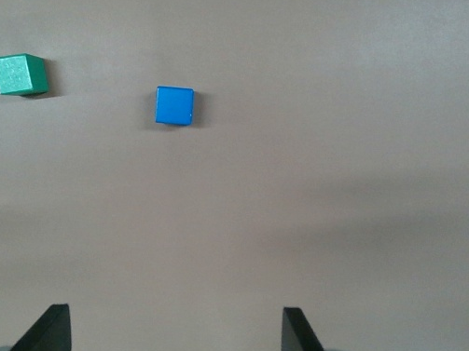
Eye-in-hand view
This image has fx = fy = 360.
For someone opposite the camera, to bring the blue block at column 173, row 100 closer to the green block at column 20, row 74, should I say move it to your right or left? right
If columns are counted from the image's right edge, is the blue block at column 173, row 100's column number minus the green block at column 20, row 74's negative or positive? negative
